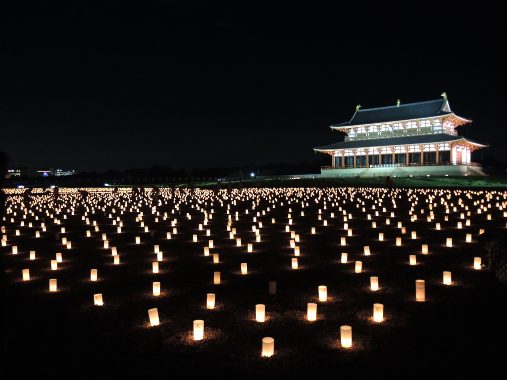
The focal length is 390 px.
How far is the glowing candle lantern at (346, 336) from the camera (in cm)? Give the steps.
Edge pixels: (345, 325), (346, 347)
True span ~ 22.8 cm
Span in the image = sqrt((346 - 345)**2 + (347 - 325)**2) = 22 px
Depth = focal length * true span / span in the image = 390 * 22.8 / 22 = 404.2 cm
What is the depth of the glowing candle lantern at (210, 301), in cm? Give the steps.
Edge pixels: (211, 293), (210, 309)
True span ~ 21.0 cm
Span in the image = sqrt((211 - 210)**2 + (309 - 293)**2) = 16 px
Depth = focal length * true span / span in the image = 390 * 21.0 / 16 = 511.9 cm
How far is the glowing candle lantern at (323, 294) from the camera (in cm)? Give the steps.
Edge pixels: (322, 285), (322, 301)
True span ~ 22.2 cm
Span in the image = 301 - 285 = 16 px
Depth = focal length * true span / span in the image = 390 * 22.2 / 16 = 541.1 cm
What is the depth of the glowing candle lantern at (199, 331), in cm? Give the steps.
Edge pixels: (198, 319), (198, 340)
True span ~ 22.7 cm
Span in the image = 340 - 319 = 21 px
Depth = focal length * true span / span in the image = 390 * 22.7 / 21 = 421.6 cm
